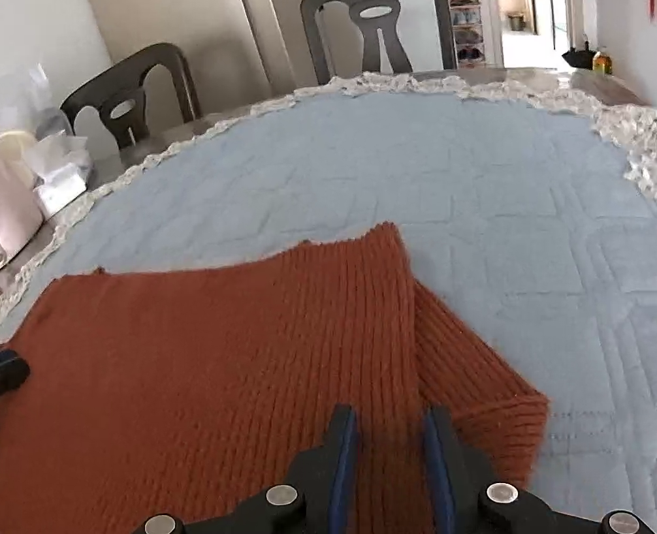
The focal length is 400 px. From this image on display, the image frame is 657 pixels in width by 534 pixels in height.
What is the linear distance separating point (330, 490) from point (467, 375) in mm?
77

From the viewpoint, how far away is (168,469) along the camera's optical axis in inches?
5.37

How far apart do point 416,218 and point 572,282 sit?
98mm

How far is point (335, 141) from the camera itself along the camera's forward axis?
35.7cm

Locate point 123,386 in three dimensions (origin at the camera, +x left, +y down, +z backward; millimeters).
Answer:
(106, 56, -179)

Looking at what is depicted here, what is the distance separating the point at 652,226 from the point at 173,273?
29.1cm

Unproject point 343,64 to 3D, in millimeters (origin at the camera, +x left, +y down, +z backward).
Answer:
(-25, -610, -1105)

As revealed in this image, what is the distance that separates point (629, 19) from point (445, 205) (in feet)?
9.56

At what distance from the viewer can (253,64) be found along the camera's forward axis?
1059mm

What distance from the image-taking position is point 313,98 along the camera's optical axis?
501mm

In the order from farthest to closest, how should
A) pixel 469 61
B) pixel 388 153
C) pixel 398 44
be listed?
pixel 469 61
pixel 398 44
pixel 388 153

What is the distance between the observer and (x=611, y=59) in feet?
7.16

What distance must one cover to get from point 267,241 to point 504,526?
22.0 centimetres

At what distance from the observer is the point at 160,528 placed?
63 millimetres

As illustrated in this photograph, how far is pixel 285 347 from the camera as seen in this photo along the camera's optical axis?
6.57 inches

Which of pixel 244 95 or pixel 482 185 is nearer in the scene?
pixel 482 185

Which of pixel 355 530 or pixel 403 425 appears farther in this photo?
pixel 403 425

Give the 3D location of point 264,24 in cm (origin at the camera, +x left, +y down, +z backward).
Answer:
(19.9, -68.2, -97.5)

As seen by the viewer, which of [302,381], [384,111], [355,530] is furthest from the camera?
[384,111]

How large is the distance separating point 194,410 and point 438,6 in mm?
1118

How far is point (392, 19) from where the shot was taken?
0.95 m

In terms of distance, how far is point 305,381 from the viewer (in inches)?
5.89

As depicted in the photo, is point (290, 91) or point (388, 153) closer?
point (388, 153)
